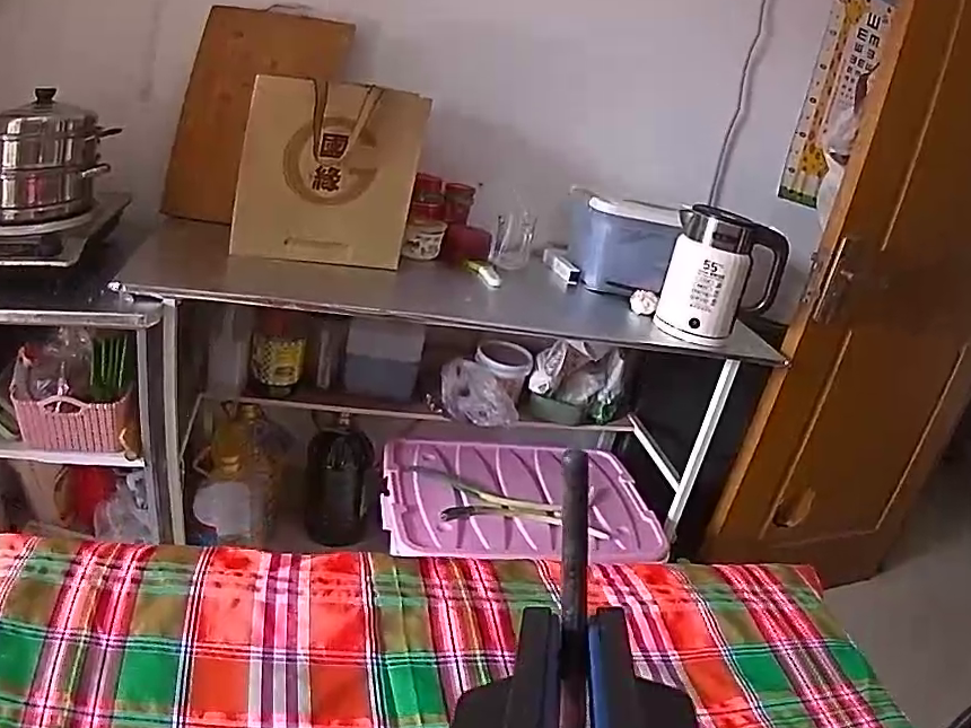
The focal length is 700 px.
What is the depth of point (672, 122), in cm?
146.4
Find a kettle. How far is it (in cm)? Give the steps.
Position in the image: (714, 251)
Edges: (706, 342), (739, 215)
Size in the image = √((739 − 706)² + (342 − 215)²) = 131 px
Actual size ≈ 24.0 cm
Distance from the camera = focal length × actual size ÷ size in the image = 700 × 24.0 ÷ 131 = 128.2 cm
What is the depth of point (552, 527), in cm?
132.3
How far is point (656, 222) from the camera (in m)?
1.326
